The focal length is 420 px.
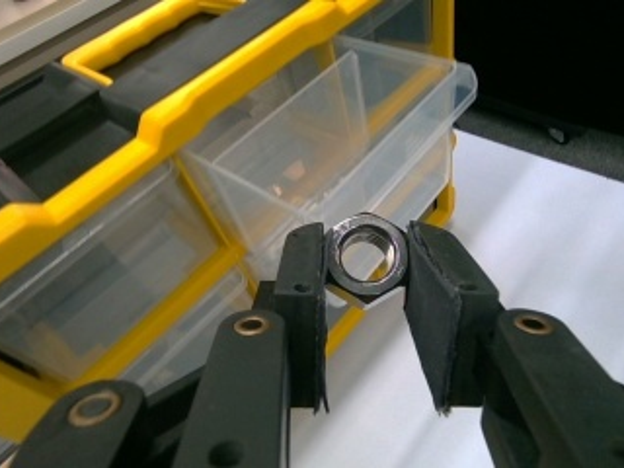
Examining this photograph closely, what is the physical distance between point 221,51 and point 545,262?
393 millimetres

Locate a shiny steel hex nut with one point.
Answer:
(367,254)

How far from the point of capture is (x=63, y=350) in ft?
0.713

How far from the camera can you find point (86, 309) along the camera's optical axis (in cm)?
21.7

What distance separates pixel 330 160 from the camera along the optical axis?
0.278 m

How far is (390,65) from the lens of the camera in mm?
233

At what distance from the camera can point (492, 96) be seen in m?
1.323

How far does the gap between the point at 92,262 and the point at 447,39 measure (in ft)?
1.000

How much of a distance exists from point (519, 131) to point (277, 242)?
55.51 inches

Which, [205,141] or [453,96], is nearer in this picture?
[453,96]

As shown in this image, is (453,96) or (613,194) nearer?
(453,96)

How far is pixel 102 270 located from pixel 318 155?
0.138 metres

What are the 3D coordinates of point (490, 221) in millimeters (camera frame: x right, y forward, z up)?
(211, 495, 15)

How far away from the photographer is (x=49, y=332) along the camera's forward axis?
207mm

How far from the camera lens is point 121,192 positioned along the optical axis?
0.629 ft

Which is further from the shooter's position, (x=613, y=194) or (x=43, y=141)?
(x=613, y=194)

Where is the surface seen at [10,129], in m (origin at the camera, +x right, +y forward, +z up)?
(-0.161, 0.228, 0.056)

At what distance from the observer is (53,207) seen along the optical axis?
0.181 metres
